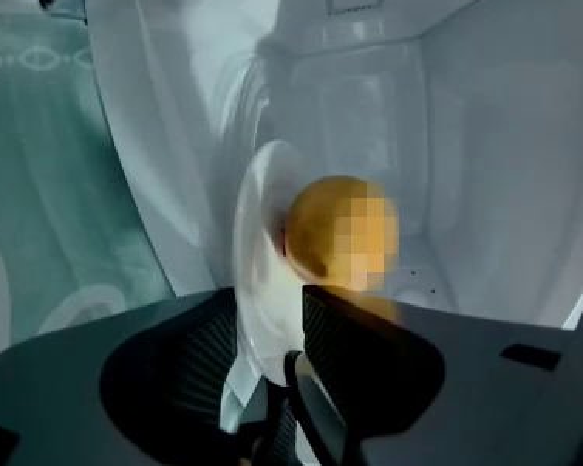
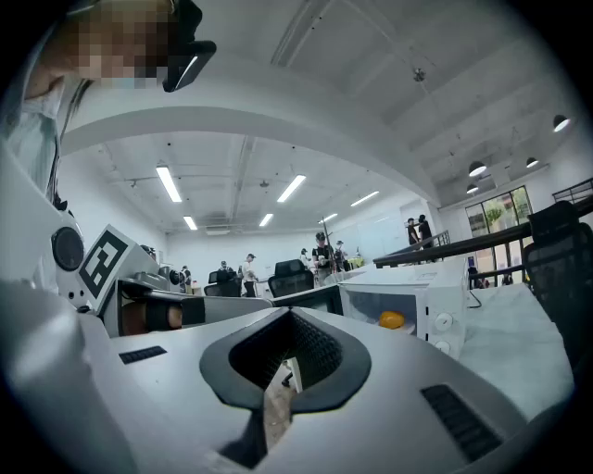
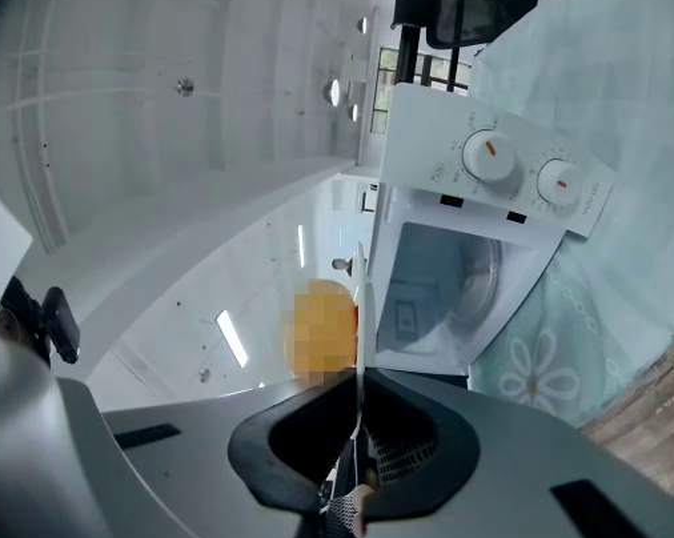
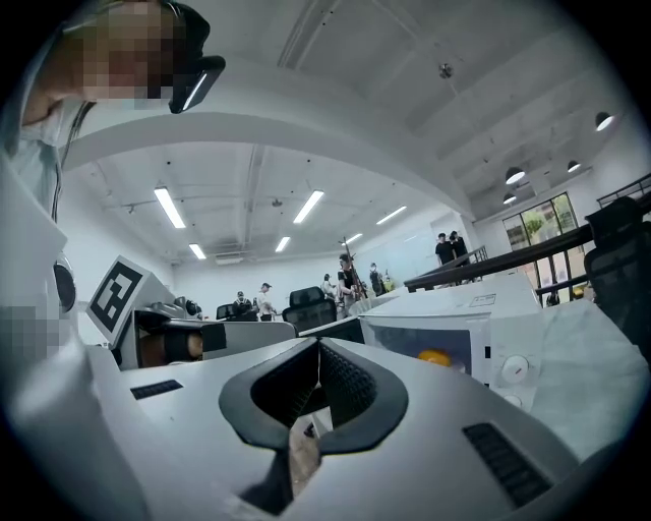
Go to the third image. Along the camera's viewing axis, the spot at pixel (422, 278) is 0.544 m out.
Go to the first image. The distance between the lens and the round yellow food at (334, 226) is 0.125 m.
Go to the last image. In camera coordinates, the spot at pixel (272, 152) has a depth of 2.294 m.
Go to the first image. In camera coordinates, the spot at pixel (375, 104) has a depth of 0.272 m.
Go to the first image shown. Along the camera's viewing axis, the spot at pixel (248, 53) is 0.123 m out.
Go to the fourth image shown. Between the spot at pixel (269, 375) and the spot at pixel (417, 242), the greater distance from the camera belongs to the spot at pixel (417, 242).
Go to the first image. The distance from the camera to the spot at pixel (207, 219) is 0.099 m.
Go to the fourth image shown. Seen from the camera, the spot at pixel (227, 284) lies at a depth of 4.758 m.
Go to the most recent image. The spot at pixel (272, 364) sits 0.068 m from the camera.
